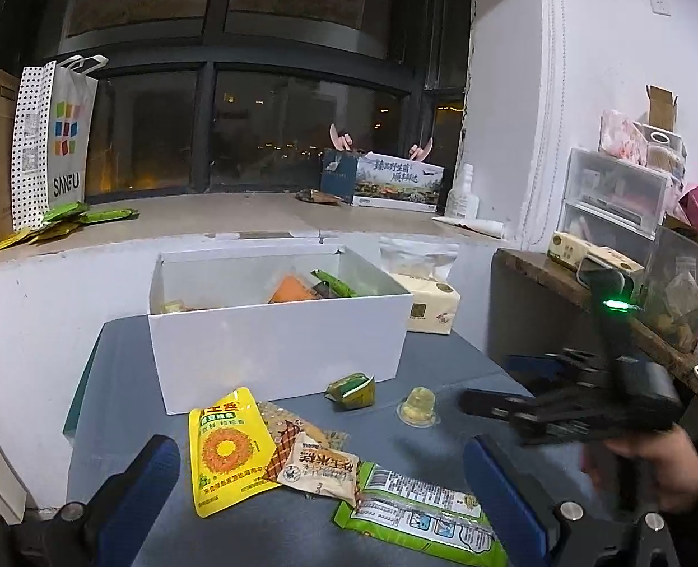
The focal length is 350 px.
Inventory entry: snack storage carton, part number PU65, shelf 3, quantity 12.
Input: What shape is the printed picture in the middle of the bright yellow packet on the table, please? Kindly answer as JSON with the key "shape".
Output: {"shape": "round"}
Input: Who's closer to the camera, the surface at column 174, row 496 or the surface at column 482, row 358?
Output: surface at column 174, row 496
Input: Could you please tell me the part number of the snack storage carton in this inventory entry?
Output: The part number of the snack storage carton is PU65.
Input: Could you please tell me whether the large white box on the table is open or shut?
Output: Open at the top
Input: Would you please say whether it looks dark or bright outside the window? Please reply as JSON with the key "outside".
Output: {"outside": "dark"}
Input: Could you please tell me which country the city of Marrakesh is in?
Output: Marrakesh is in Morocco.
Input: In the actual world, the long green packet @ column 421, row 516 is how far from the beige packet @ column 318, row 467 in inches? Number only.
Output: 3.7
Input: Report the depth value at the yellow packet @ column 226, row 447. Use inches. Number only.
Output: 10.1
